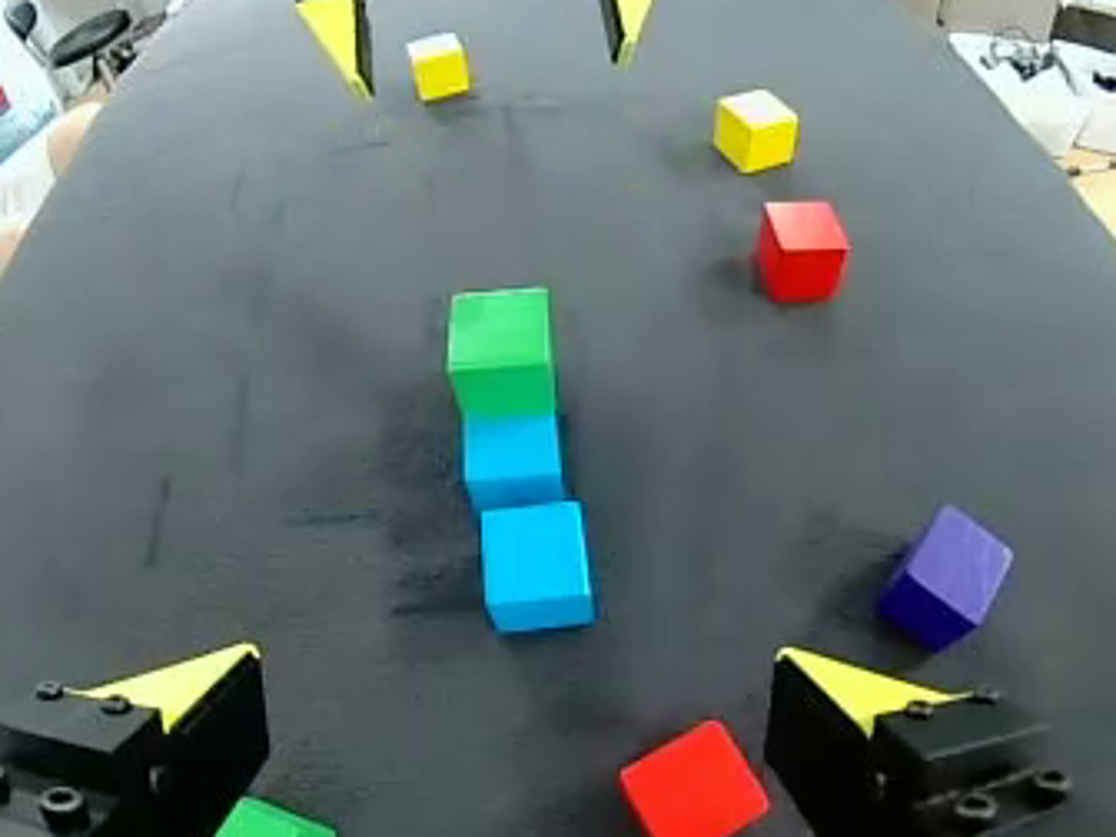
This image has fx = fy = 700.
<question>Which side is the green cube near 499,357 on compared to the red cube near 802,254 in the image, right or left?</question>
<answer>Left.</answer>
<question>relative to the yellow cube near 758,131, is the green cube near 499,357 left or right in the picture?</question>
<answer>Left.</answer>
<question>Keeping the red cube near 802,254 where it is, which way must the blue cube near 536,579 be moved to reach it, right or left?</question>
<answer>Right.</answer>
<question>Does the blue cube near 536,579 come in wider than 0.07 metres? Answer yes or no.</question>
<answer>No.</answer>
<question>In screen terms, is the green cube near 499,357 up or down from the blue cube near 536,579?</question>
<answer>Up.</answer>
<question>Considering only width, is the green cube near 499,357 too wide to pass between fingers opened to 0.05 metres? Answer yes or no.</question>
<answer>No.</answer>
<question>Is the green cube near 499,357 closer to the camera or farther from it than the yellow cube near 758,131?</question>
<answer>Closer.</answer>
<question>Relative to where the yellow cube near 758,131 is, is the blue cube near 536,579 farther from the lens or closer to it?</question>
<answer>Closer.</answer>
